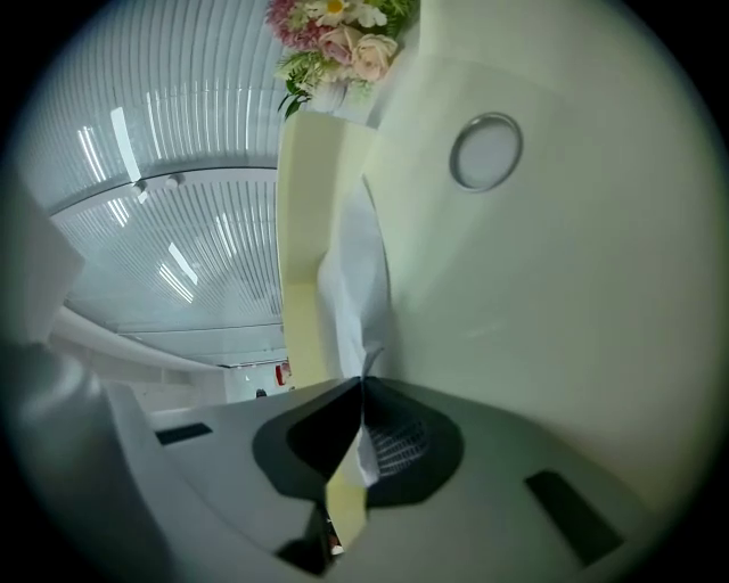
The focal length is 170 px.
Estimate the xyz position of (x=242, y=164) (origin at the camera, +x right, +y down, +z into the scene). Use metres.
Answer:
(-0.262, -0.268, 0.271)

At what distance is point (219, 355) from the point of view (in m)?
1.613

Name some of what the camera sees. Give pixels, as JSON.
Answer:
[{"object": "sheet", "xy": [353, 289]}]

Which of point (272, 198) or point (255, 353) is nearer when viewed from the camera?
point (272, 198)

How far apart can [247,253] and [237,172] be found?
0.285 metres

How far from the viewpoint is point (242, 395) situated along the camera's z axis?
8.158 feet

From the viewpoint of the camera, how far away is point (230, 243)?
1.438 feet

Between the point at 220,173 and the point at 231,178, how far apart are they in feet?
0.090

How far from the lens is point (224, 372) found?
2.542m

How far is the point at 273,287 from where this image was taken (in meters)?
0.724

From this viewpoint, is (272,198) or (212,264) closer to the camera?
(272,198)

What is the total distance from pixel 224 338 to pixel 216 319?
0.468m

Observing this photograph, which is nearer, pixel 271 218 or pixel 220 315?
pixel 271 218

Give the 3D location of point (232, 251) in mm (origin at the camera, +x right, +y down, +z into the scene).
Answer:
(-426, -126, 468)

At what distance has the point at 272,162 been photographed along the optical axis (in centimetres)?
29.4

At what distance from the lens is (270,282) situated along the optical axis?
685 millimetres

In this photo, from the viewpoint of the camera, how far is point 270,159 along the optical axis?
0.288 m

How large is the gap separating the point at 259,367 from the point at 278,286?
10.321ft
